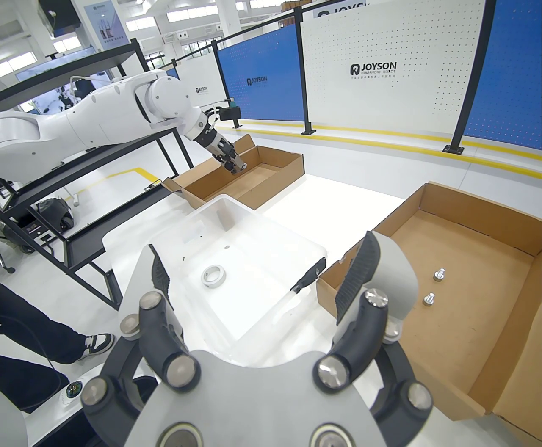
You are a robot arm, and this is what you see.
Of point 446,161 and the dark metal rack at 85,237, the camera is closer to the dark metal rack at 85,237.
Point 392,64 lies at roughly 1.51 m from the camera.
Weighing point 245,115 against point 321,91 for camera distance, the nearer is point 321,91.
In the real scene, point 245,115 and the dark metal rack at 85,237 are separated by 2.86 m, point to point.
